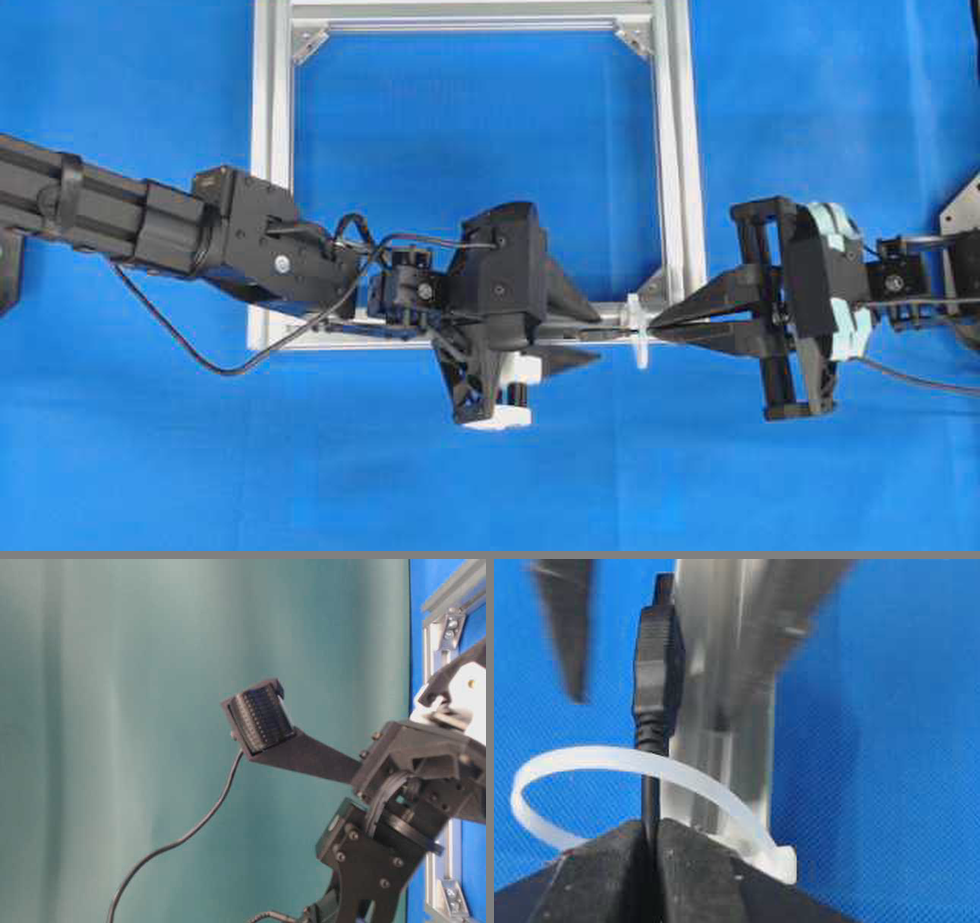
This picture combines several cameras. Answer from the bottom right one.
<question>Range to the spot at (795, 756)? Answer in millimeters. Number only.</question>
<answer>260</answer>
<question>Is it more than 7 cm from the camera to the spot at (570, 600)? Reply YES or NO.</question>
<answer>YES</answer>
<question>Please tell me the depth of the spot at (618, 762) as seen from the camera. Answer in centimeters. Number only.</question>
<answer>17.0</answer>
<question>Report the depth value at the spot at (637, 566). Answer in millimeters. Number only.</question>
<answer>293</answer>
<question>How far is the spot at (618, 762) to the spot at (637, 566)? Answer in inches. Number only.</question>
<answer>5.4</answer>
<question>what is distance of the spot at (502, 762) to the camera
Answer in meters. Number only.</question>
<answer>0.251</answer>
